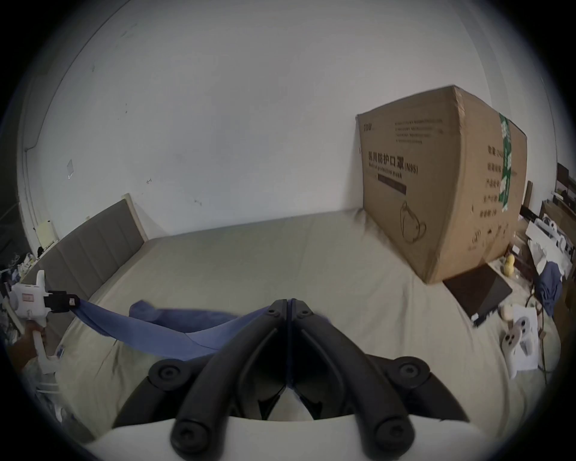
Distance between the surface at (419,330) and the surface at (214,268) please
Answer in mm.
649
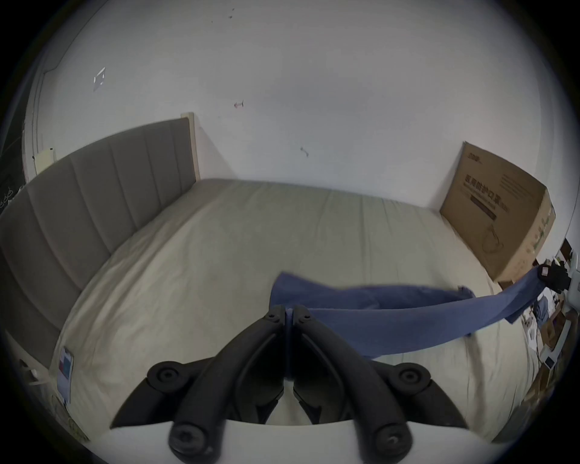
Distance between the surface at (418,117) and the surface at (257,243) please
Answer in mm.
946
